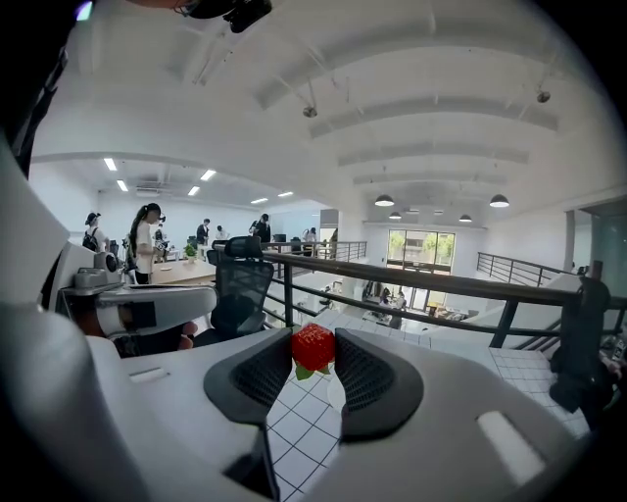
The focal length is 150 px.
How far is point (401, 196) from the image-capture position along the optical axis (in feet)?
17.172

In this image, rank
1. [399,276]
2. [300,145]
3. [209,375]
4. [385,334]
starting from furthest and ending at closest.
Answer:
[300,145]
[399,276]
[385,334]
[209,375]

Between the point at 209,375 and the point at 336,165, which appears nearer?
the point at 209,375

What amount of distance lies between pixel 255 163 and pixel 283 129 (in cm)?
111.8

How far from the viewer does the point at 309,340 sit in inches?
3.71

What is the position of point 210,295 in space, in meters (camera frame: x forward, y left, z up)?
(0.121, 0.099, -0.040)

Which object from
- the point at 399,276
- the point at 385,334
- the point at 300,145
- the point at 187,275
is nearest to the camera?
the point at 385,334

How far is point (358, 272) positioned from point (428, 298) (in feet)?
22.262

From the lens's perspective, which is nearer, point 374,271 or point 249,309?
point 374,271

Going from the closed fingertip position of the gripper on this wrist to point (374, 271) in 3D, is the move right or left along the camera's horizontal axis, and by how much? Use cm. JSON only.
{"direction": "right", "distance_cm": 32.6}

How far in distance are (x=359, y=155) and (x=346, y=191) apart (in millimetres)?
1444

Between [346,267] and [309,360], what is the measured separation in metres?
0.759

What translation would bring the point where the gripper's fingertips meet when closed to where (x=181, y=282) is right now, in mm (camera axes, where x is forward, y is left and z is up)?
(980, 1219, -221)

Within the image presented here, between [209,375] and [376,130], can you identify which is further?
[376,130]

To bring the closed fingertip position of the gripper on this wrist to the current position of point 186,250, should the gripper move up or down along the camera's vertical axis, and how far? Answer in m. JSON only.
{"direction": "up", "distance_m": 0.093}

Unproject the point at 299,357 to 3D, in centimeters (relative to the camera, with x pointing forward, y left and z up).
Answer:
(9.4, 1.0, -7.5)

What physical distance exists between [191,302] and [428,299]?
296.41 inches

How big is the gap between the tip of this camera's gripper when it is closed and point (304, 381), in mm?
402

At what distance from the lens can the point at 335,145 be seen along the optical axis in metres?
3.456

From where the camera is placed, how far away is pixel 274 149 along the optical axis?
2.549 metres

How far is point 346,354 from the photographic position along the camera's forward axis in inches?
3.36

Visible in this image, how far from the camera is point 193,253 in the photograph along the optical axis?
178.9 cm

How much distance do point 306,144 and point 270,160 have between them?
1256 millimetres

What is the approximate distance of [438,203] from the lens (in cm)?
444.8

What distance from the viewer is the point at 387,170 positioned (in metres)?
4.123

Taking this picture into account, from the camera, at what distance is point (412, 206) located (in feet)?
16.654

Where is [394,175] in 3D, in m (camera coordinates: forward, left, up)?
(4.244, -2.693, 2.587)
